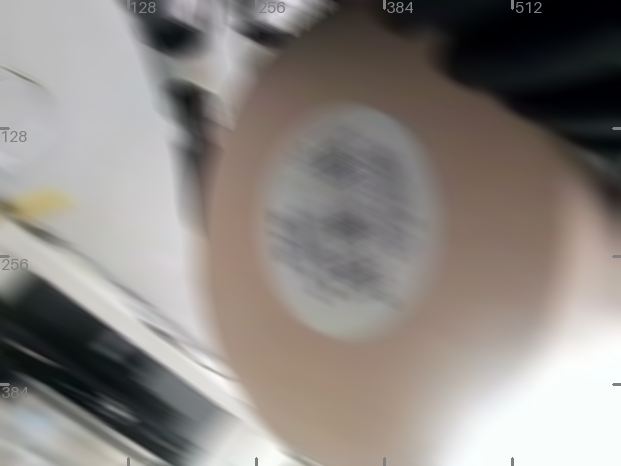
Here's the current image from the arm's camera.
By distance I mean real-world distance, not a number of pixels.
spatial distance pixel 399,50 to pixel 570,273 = 4.4 cm
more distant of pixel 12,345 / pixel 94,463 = pixel 12,345
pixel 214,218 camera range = 11.0 cm
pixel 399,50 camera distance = 7.5 cm
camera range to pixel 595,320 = 6.4 cm
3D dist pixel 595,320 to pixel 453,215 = 2.5 cm
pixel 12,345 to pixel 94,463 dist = 33.3 cm
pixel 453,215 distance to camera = 6.9 cm
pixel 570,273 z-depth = 6.0 cm
